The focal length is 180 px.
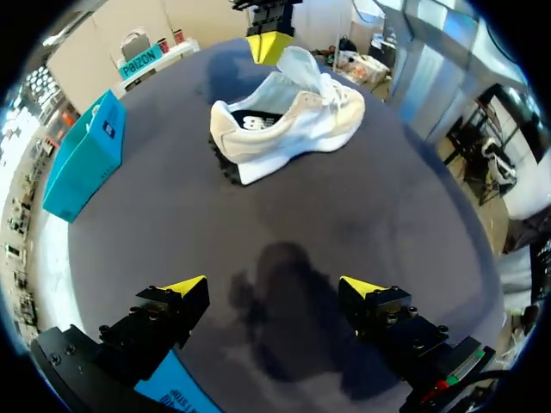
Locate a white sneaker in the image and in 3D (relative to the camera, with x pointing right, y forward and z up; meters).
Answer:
[289,126], at (0.019, 0.203, 0.102)

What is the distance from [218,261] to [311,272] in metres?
0.13

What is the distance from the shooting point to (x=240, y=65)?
0.45 meters

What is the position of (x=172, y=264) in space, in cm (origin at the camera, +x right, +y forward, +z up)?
(-15.4, 23.8, -8.2)

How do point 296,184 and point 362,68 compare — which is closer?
point 296,184

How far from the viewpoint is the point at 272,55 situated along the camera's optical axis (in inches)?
5.09

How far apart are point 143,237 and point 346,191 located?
1.139 feet

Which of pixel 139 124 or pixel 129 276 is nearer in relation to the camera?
pixel 129 276

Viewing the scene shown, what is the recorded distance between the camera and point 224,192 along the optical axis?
27.4cm

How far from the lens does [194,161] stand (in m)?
0.30

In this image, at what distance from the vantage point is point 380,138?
294mm

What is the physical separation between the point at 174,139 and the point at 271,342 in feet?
1.37

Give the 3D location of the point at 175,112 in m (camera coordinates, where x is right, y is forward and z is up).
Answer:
(-0.262, 0.380, 0.261)

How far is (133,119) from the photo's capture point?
414 mm

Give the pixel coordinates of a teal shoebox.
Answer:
[85, 155]

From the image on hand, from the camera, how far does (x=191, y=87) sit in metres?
0.43

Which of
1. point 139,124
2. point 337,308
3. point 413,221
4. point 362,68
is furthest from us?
point 362,68

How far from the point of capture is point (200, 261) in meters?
0.24

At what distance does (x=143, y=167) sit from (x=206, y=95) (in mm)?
247

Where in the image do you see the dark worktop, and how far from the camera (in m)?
[257, 216], 0.255 m
